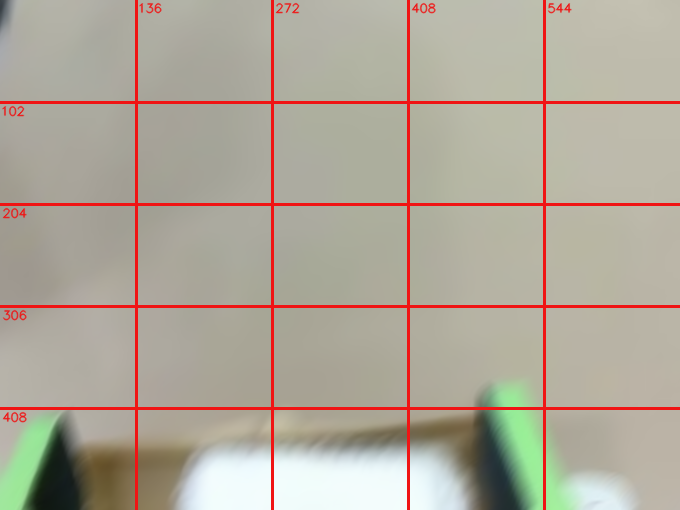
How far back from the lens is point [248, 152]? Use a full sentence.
The range from the camera to point [248, 152] is 51.4 cm.

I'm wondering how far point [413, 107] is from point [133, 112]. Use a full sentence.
The 3D distance between point [133, 112] and point [413, 107] comes to 20.9 cm.

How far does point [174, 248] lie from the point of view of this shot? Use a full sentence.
The range from the camera to point [174, 248] is 49.6 cm.

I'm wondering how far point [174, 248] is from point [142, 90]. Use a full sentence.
Point [142, 90] and point [174, 248] sit about 13.1 cm from each other.

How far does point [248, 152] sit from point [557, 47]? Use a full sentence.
The real-world distance between point [557, 47] and point [248, 152] is approximately 24.6 cm.

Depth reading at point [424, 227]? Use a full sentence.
Measured from the camera, point [424, 227] is 49.2 cm away.

